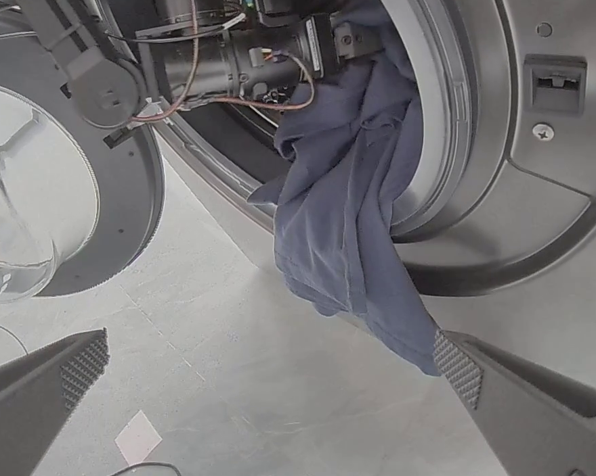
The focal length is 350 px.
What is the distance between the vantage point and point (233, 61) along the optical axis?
8.90 inches

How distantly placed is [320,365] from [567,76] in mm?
557

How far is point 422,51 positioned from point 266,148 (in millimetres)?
285

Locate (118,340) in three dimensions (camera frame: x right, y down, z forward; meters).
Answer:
(-0.424, 0.263, 0.794)

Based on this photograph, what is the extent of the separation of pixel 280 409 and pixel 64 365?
21.18 inches

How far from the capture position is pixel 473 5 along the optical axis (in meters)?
0.097

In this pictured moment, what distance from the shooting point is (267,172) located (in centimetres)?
38.1

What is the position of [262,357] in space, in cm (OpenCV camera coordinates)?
(-6.1, 21.6, 63.5)

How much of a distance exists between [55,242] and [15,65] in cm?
26.0

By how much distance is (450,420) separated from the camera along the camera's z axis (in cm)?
45.7

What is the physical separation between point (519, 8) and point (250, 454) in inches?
24.64

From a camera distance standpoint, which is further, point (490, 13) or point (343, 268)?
point (343, 268)

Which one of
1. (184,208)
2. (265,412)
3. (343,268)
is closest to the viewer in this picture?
(343,268)

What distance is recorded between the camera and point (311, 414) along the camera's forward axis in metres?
0.539

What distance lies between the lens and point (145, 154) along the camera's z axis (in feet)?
1.303

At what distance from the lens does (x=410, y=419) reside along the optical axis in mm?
480

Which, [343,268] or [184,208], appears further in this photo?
[184,208]

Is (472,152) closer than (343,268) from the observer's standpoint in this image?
Yes

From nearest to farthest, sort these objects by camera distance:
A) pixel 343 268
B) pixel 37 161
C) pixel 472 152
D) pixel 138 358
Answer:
pixel 472 152, pixel 343 268, pixel 37 161, pixel 138 358

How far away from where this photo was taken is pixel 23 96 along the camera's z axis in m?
0.302

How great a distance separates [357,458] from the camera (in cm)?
47.6

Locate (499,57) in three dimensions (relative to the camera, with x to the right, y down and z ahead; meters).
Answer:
(0.075, -0.061, 0.107)

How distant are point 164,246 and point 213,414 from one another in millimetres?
502
